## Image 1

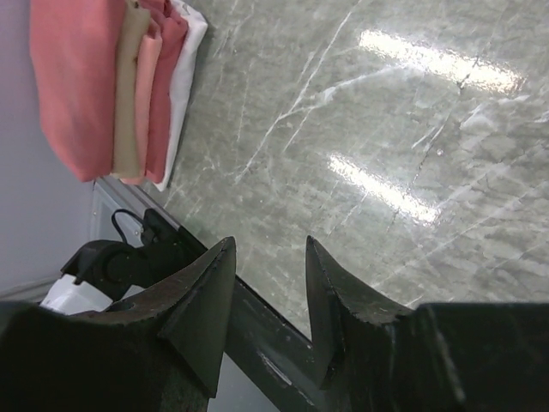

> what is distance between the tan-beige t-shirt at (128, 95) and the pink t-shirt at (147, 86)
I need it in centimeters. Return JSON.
{"estimate_cm": 2.5}
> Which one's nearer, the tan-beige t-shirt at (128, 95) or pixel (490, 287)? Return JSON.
{"estimate": "pixel (490, 287)"}
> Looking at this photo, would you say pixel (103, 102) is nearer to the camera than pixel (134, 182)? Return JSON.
{"estimate": true}
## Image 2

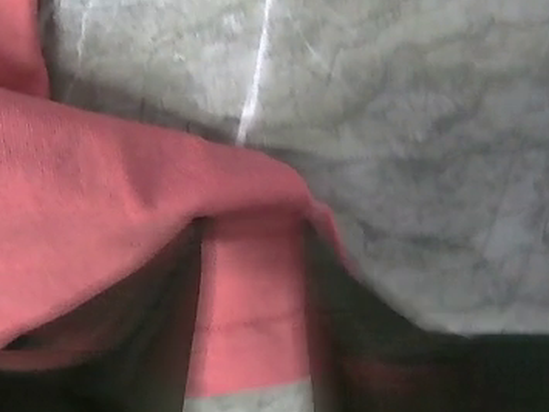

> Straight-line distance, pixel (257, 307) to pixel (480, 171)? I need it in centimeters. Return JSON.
{"estimate_cm": 6.7}
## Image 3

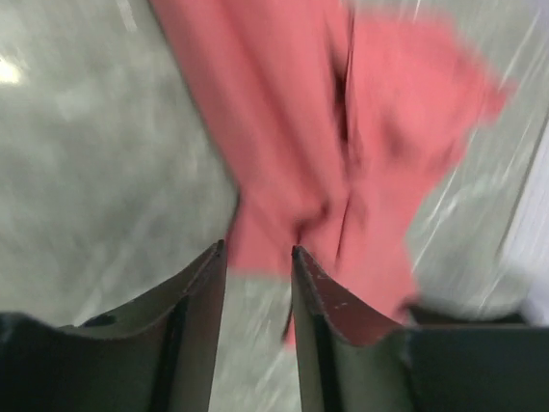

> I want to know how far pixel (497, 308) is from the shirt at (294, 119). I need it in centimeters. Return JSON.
{"estimate_cm": 55.9}
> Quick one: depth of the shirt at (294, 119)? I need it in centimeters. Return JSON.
{"estimate_cm": 24.6}
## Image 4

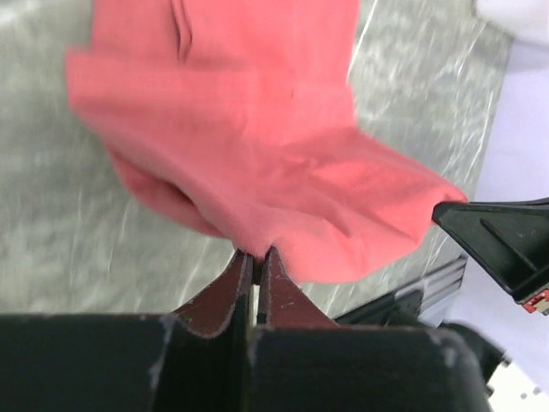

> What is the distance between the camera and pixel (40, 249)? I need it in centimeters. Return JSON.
{"estimate_cm": 21.6}
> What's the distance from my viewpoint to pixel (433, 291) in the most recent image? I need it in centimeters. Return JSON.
{"estimate_cm": 65.9}
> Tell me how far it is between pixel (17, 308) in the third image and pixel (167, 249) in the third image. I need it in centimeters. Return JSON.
{"estimate_cm": 9.1}
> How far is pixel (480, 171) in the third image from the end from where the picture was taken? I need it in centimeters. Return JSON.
{"estimate_cm": 14.5}
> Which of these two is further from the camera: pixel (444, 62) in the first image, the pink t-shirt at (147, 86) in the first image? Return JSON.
{"estimate": "pink t-shirt at (147, 86) in the first image"}
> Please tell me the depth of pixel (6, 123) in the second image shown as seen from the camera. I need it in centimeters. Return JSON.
{"estimate_cm": 13.5}
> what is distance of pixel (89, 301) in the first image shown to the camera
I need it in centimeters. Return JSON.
{"estimate_cm": 40.2}
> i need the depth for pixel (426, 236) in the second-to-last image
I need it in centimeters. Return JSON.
{"estimate_cm": 44.4}
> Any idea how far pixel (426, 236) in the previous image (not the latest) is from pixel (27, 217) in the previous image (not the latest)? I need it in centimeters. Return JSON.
{"estimate_cm": 39.7}
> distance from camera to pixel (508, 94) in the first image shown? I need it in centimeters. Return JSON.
{"estimate_cm": 24.5}
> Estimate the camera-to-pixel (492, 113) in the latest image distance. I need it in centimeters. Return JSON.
{"estimate_cm": 62.2}
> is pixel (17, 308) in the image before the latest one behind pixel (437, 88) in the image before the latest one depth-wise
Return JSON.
{"estimate": false}
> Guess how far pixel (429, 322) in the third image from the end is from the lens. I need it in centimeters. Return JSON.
{"estimate_cm": 16.2}
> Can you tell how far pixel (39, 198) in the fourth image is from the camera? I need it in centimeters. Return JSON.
{"estimate_cm": 20.9}
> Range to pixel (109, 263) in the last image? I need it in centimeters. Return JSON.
{"estimate_cm": 24.6}
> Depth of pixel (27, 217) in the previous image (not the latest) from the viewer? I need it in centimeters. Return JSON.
{"estimate_cm": 20.4}
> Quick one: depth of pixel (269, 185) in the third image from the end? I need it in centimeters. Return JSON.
{"estimate_cm": 14.3}
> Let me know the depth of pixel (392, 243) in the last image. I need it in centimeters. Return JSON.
{"estimate_cm": 24.0}
